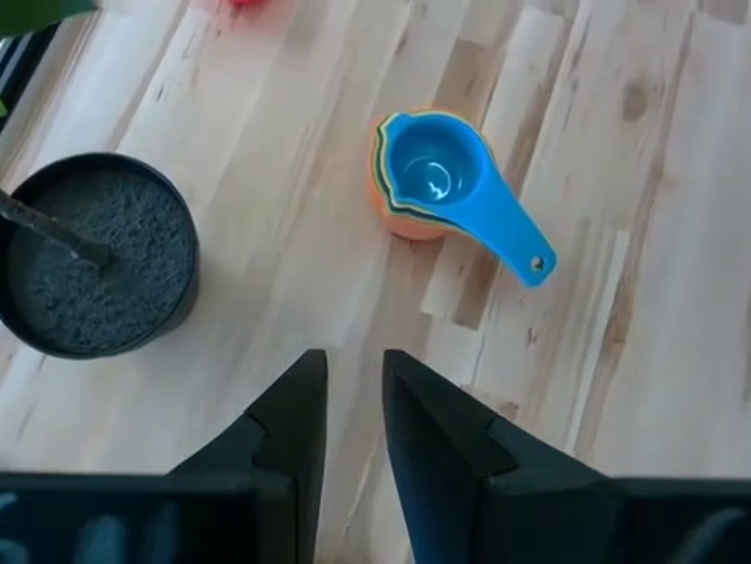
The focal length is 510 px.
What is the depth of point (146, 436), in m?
0.360
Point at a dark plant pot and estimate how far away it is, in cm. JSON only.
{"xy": [85, 312], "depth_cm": 29.4}
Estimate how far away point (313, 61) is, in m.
0.417
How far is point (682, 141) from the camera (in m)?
0.399
